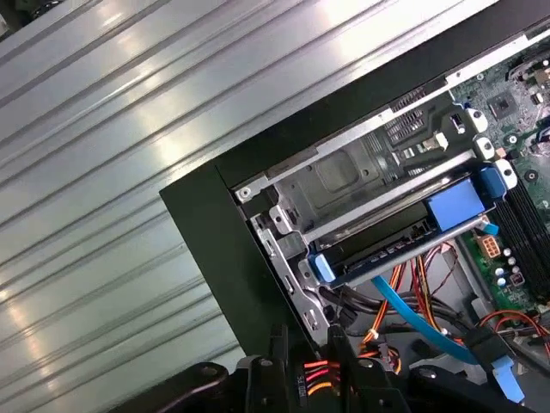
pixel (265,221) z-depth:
8.1 in
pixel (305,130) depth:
7.5 in
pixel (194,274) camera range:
14.9 in
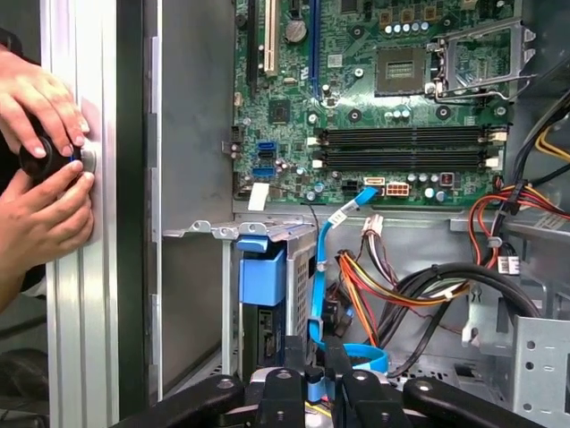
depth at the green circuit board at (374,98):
12.6 in
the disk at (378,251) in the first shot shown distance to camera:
8.1 in
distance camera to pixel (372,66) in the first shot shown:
14.2 in
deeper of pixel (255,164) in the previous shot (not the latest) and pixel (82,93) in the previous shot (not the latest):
pixel (82,93) in the previous shot (not the latest)
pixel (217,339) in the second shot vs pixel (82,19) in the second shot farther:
pixel (82,19) in the second shot
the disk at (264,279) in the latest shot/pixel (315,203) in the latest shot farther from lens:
pixel (315,203) in the latest shot
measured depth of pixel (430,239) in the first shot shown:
7.9 in
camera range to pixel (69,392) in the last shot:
18.0 in
